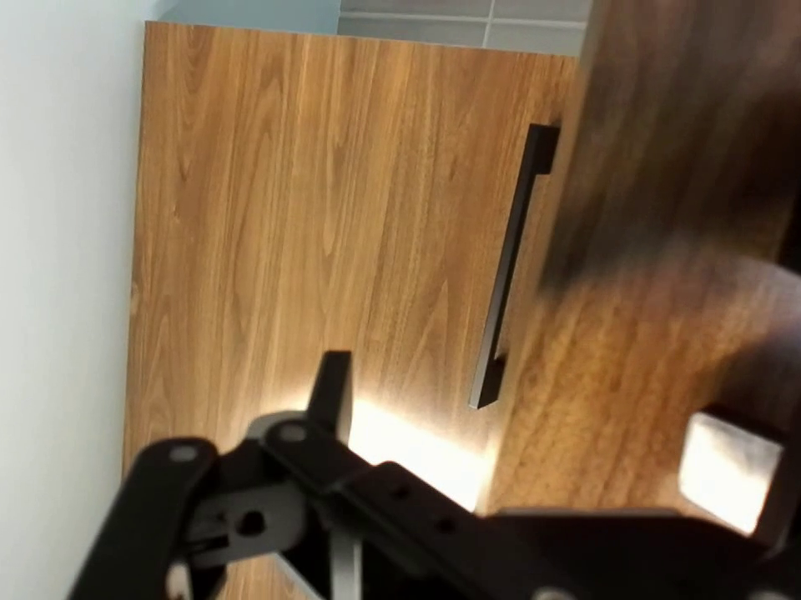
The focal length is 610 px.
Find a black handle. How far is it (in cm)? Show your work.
Position in the image: (541, 142)
Opposite edges: (481, 408), (545, 125)
Size in pixels = √((545 - 481)² + (408 - 125)²) = 290 px
Actual size ≈ 21.7 cm
Depth = focal length × actual size / size in pixels = 610 × 21.7 / 290 = 45.6 cm
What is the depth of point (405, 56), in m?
0.516
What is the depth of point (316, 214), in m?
0.599
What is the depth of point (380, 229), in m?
0.554
